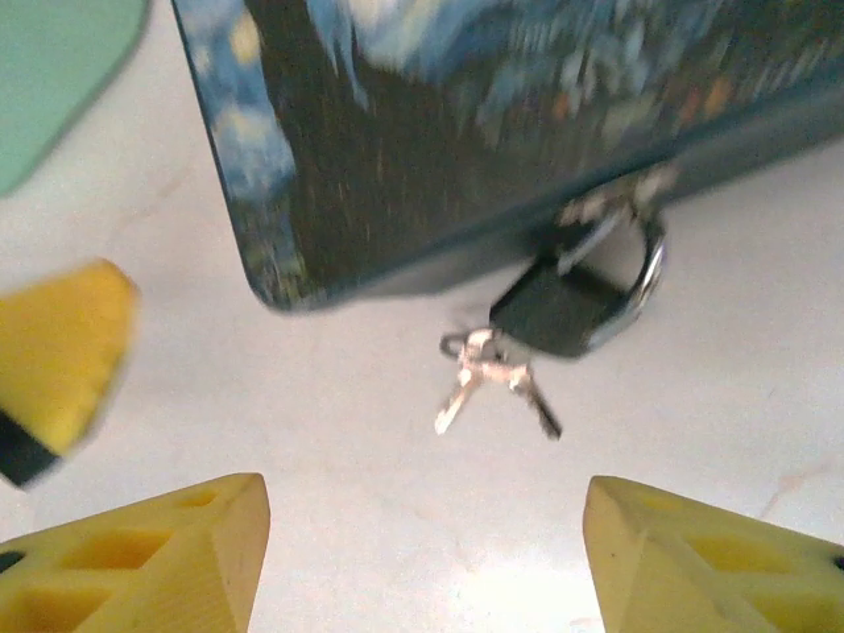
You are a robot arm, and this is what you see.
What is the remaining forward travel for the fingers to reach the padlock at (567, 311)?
Roughly 6.2 cm.
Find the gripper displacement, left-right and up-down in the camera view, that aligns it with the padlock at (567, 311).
4.0 cm to the right and 0.8 cm up.
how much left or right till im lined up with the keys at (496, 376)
Looks like 2.4 cm to the right.
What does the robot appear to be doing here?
It seems to be working with a lock and keys, though the exact step isn't clear.
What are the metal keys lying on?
They are on the pale surface, next to the lock.
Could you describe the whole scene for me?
A dark box decorated with a swirling blue and yellow painted design sits on a pale surface, with a black and silver lock at its front edge and a small bunch of keys nearby. Two yellow gripper fingers reach in from the bottom, a blurry yellow and black object is at the left, and part of something pale green shows in the top left corner.
